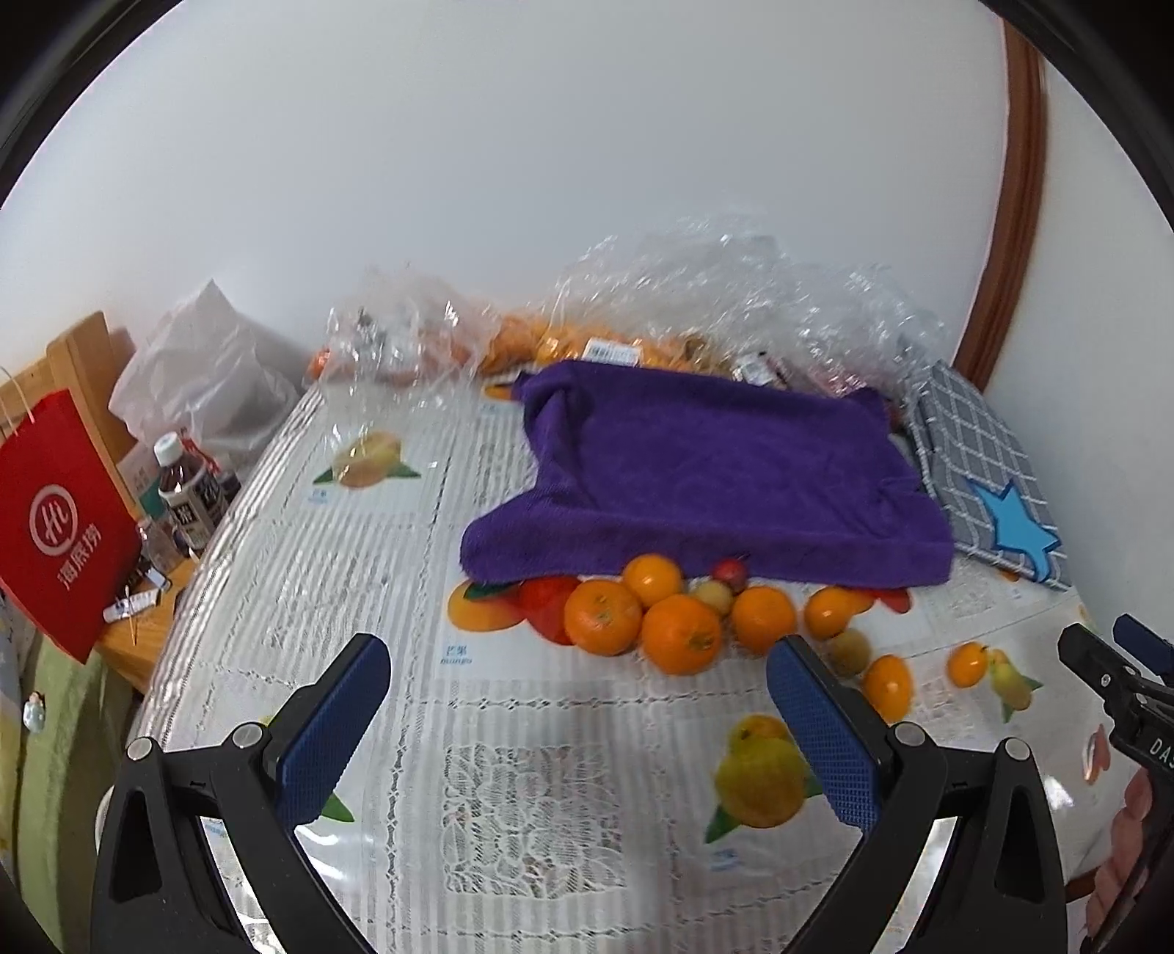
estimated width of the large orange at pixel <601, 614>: 4.0 centimeters
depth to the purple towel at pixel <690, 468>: 35.5 centimeters
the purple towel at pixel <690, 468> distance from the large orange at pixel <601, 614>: 17.5 centimeters
